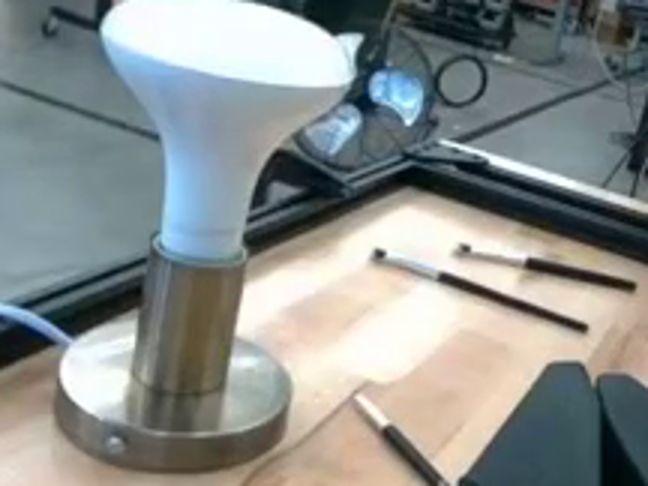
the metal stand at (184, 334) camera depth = 36cm.
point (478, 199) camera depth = 59cm.
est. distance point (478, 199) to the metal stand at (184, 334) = 28cm.
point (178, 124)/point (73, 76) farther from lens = Point (73, 76).
